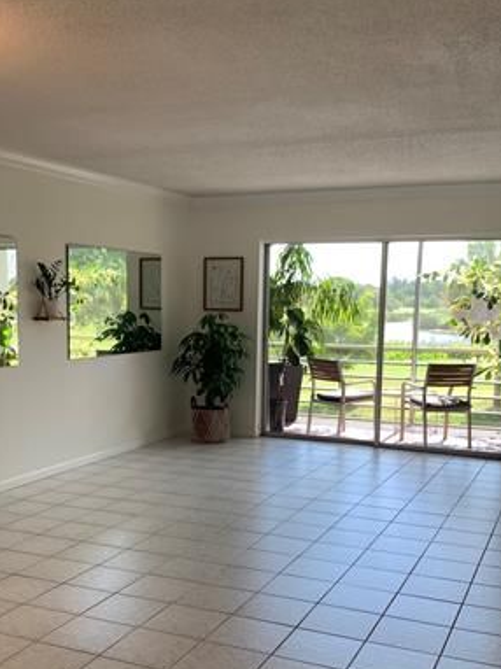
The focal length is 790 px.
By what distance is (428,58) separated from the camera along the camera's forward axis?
330cm

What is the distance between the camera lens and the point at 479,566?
13.1 ft

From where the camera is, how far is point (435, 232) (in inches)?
273

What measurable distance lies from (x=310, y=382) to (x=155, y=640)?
4980 millimetres

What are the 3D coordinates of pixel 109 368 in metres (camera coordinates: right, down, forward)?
(-1.20, 0.29, 6.67)

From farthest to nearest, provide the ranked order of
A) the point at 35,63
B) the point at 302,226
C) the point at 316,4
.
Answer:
the point at 302,226 > the point at 35,63 > the point at 316,4

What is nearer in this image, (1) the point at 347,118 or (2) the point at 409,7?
(2) the point at 409,7

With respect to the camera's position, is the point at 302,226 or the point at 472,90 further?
the point at 302,226

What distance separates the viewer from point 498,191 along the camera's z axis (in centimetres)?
667

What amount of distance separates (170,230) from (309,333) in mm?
1664

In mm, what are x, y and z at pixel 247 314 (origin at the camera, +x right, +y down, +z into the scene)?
(-28, -187, 7643)

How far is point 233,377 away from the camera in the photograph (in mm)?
7320

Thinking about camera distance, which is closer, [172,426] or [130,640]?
[130,640]

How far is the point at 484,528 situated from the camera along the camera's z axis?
470cm

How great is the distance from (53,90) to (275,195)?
12.3 feet

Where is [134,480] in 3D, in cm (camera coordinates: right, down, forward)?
(-87, 109, 577)

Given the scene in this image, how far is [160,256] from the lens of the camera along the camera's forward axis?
7.35 meters

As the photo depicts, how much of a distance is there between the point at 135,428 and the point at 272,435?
55.7 inches

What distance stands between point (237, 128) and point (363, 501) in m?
2.53

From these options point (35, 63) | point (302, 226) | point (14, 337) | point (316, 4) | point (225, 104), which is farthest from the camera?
point (302, 226)

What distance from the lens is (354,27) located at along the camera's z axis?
115 inches

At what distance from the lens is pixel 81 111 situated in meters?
4.19

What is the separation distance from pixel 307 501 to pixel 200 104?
8.74 ft
